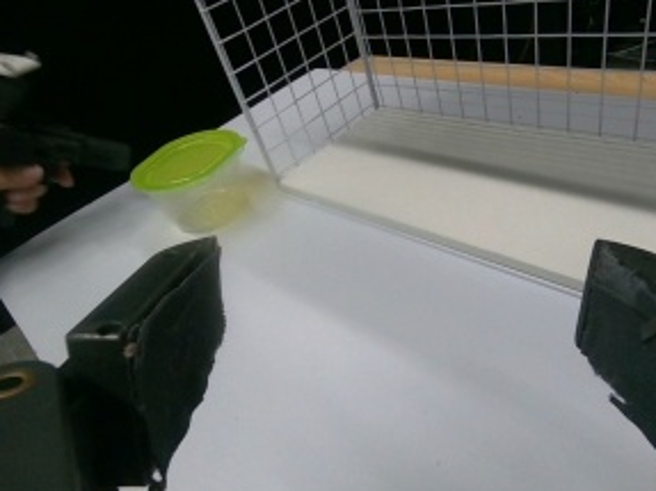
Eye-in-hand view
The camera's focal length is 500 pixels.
the green-lidded tub depth - 43 centimetres
